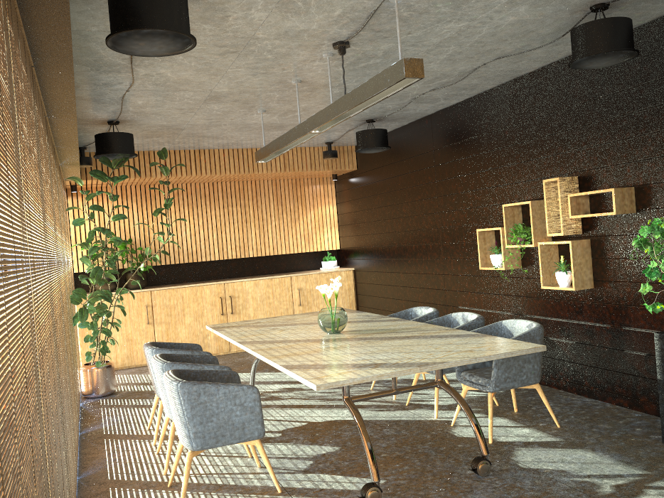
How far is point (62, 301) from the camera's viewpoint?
18.1 feet

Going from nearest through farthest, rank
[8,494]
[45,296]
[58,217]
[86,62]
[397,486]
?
[8,494], [45,296], [397,486], [86,62], [58,217]

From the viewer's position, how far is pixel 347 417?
6.50 metres

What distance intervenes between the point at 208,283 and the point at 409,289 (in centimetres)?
348

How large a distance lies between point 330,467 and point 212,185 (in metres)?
7.40

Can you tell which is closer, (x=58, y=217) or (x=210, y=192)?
(x=58, y=217)

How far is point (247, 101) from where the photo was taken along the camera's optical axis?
285 inches

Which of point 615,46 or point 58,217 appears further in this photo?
point 58,217

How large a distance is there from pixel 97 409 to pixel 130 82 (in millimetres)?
4055

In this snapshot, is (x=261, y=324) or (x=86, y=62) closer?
(x=86, y=62)

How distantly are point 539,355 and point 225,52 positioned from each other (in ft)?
12.4

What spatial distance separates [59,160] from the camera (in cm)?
768

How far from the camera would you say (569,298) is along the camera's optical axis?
21.7 feet

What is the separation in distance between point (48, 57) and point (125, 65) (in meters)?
1.75

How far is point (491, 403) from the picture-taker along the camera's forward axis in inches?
215

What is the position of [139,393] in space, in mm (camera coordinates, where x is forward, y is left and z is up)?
(8417, 2562, -1933)

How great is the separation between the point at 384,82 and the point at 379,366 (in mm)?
2021

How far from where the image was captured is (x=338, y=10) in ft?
15.0

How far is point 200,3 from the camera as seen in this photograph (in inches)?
167

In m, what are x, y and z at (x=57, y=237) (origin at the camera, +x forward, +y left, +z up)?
(5.62, 2.44, 0.10)

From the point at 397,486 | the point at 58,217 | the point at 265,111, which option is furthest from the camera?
the point at 265,111

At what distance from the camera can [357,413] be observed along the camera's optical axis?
183 inches

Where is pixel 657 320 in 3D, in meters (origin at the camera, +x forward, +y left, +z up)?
(5.60, -2.90, -0.63)
